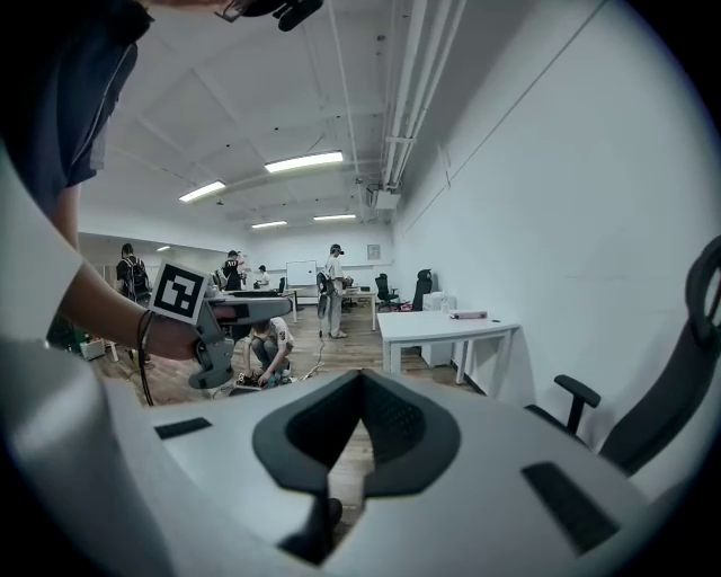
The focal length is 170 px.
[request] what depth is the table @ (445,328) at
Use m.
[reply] 0.93 m
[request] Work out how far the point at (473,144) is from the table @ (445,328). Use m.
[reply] 1.57 m
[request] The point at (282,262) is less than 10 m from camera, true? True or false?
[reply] true
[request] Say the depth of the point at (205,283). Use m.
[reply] 0.17 m
